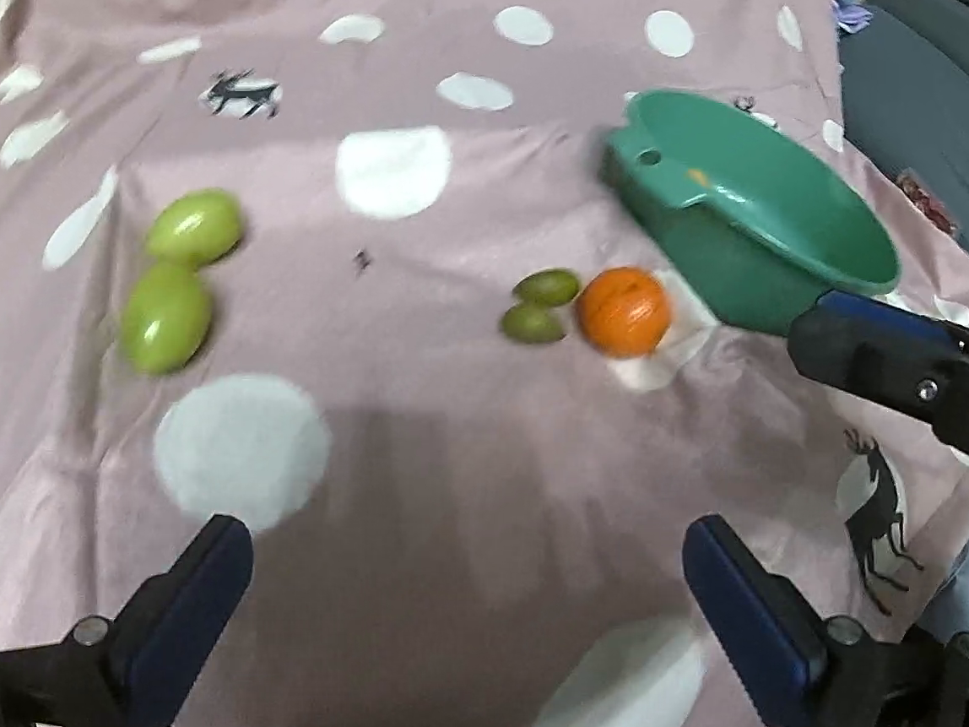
**Question:** Suppose the green bowl at (x=684, y=181) gets bumped leftward in the photo. Does that move it toward the centre?
**Answer:** yes

**Question:** A puck slides from the green bowl at (x=684, y=181) horizontally toward the right border of the image. Will it go over the image's central vertical line?
**Answer:** no

